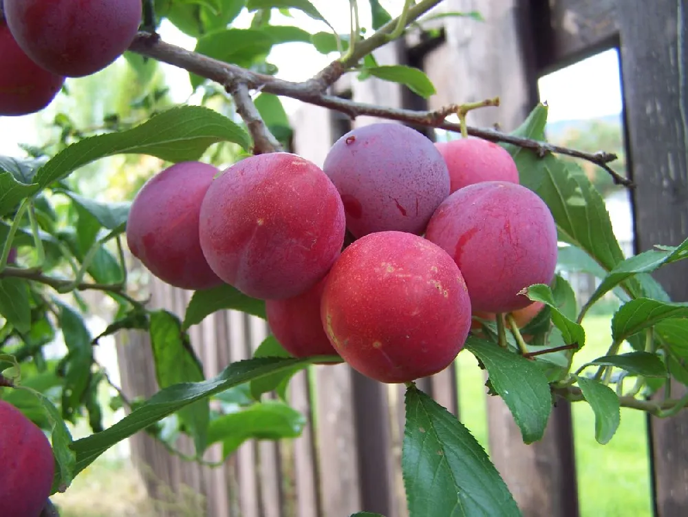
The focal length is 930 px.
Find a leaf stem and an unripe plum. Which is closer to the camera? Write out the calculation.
Leaf stem: at (36, 235), depth ≈ 29.2 cm
Unripe plum: at (396, 307), depth ≈ 22.6 cm
Depths: 22.6 < 29.2
Closer to the camera: unripe plum
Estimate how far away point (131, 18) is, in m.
0.253
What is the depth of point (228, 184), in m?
0.238
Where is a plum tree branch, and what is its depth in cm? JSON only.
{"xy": [339, 103], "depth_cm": 28.7}
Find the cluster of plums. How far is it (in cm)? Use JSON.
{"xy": [384, 257], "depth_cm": 22.9}
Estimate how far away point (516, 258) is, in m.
0.244
